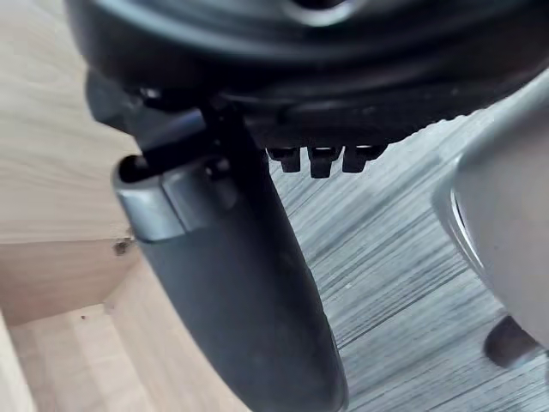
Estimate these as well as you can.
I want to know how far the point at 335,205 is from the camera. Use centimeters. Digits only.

61.5

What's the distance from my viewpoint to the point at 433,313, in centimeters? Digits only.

52.4

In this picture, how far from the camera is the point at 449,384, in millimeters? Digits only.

506

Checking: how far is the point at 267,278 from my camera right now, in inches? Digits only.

2.3

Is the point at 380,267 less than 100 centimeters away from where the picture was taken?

Yes

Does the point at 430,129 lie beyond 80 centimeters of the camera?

No

